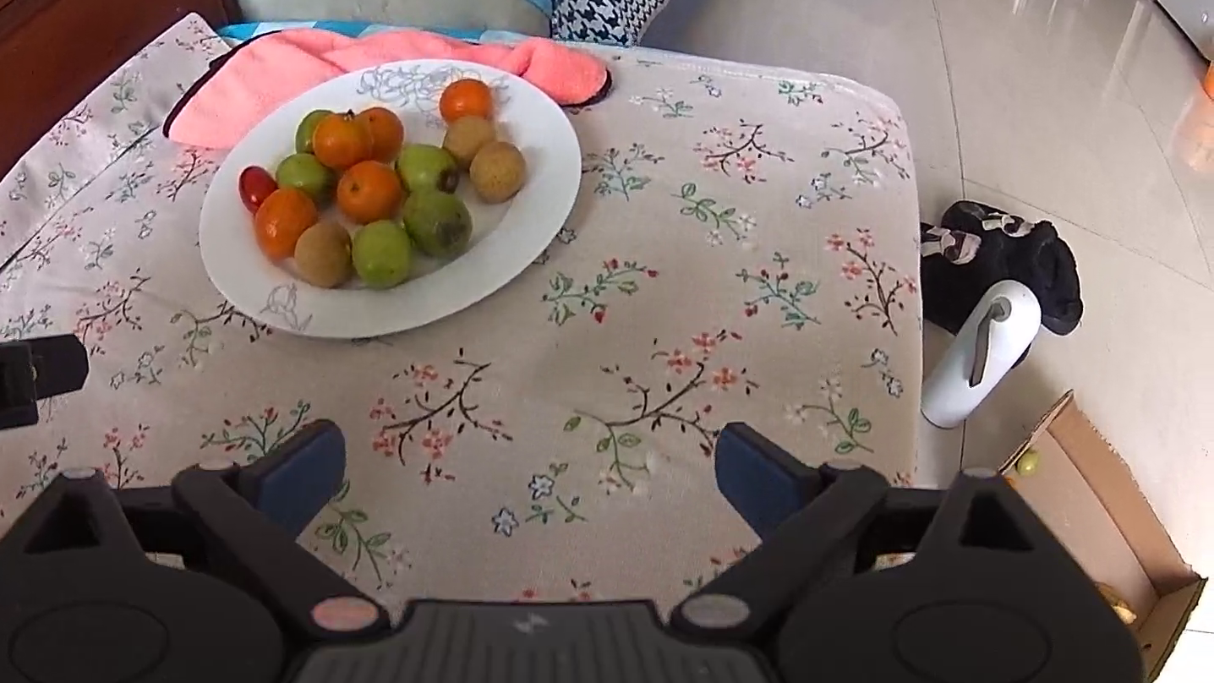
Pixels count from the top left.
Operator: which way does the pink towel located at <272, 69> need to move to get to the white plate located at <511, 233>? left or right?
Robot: Right
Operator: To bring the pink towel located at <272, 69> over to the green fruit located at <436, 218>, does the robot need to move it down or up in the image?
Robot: Down
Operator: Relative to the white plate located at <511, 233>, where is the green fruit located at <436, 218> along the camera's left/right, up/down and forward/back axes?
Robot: Left: 33 mm, up: 6 mm, back: 14 mm
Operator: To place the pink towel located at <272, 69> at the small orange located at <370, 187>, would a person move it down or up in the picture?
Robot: Down
